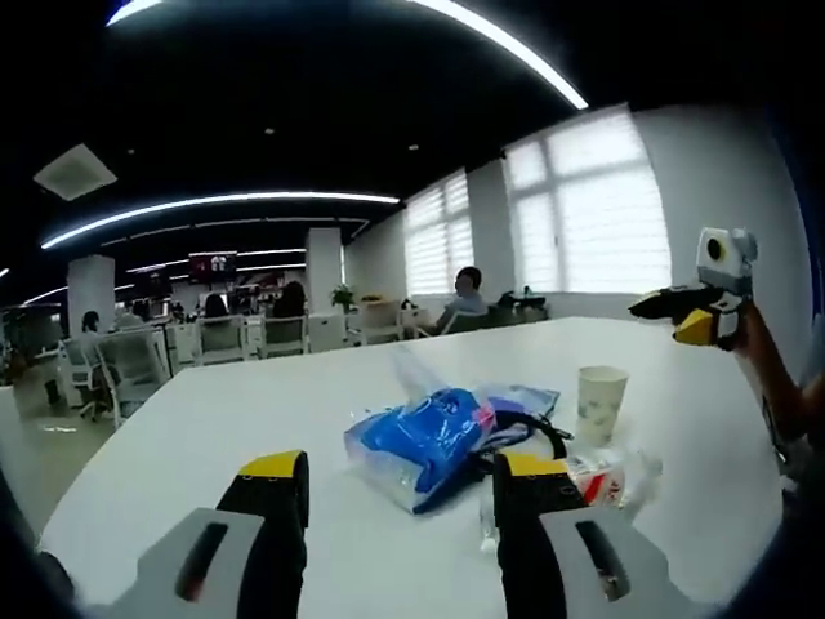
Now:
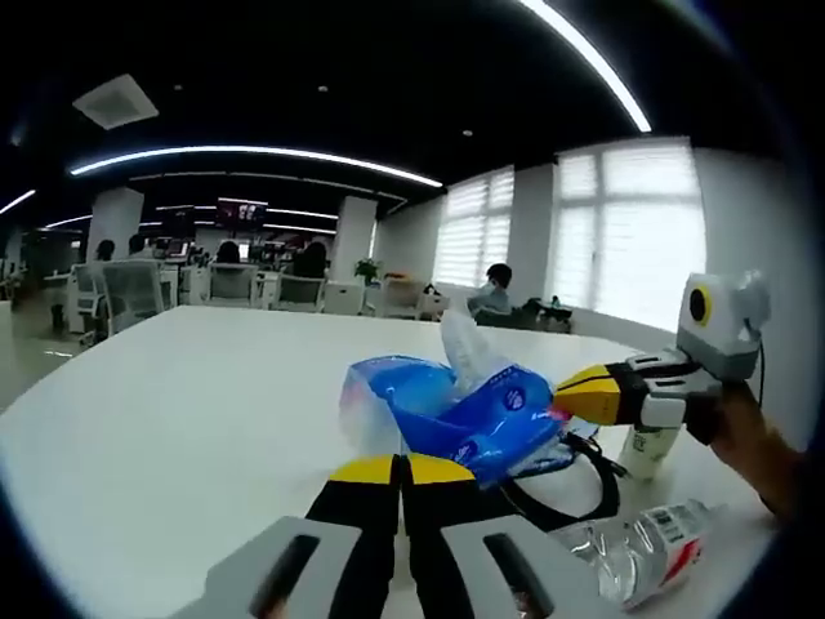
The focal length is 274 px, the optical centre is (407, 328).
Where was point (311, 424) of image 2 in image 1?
[330, 445]
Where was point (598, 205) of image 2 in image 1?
[552, 189]
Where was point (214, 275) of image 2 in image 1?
[204, 330]
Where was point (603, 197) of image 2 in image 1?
[556, 181]
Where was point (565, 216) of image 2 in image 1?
[522, 206]
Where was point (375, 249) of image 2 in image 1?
[347, 274]
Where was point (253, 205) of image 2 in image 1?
[223, 256]
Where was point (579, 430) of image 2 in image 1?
[536, 410]
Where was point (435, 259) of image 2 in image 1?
[405, 274]
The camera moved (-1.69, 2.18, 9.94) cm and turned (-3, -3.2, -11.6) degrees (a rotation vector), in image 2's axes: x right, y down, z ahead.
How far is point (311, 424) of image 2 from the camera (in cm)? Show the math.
Same point in image 1: (330, 445)
Lens distortion: too large to triangulate
Estimated depth ≈ 24.0 cm
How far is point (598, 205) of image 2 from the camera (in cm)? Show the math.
Same point in image 1: (552, 189)
Lens distortion: too large to triangulate
Estimated depth ≈ 200.9 cm
